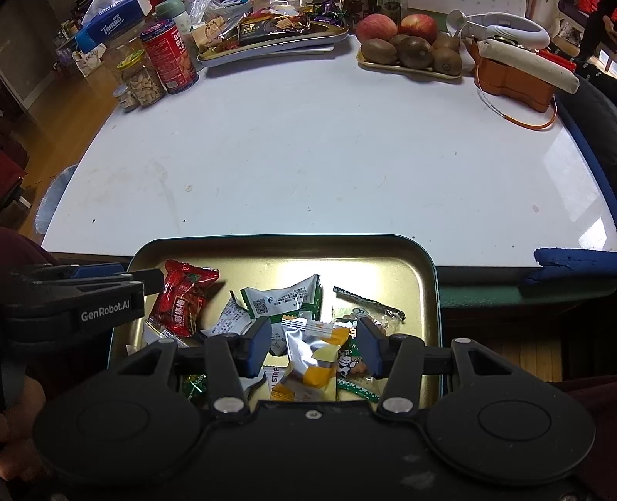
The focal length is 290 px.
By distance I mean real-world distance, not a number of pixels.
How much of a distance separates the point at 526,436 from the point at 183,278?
27.1cm

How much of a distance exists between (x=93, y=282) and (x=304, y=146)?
0.301 meters

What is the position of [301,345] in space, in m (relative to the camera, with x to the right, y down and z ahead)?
(-0.011, 0.070, 0.209)

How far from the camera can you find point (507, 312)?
1.000ft

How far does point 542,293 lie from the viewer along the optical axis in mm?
277

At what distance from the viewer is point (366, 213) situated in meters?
0.300

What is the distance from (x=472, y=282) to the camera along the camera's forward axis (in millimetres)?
288

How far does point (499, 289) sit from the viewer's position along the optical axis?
11.36 inches

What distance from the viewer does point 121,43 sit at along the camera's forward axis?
381 millimetres

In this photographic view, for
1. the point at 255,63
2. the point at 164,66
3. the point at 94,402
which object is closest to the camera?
the point at 94,402

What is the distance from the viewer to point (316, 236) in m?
0.255

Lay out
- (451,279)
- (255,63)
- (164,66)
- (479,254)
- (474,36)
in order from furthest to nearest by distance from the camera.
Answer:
1. (255,63)
2. (164,66)
3. (474,36)
4. (451,279)
5. (479,254)

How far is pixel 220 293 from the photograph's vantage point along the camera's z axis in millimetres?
275

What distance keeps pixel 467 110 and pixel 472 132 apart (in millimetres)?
56

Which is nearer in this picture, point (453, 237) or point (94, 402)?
point (94, 402)

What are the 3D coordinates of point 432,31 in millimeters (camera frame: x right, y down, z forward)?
(217, -412, 384)

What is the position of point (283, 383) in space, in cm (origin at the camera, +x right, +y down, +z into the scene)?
(-2.4, 9.9, 20.0)

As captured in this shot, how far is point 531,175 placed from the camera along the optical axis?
0.295 m

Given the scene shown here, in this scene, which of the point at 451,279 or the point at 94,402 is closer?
the point at 94,402

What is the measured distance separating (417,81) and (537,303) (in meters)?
0.387

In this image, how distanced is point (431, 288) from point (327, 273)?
9.5 centimetres

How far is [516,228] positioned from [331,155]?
240 millimetres

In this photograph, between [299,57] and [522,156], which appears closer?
[522,156]
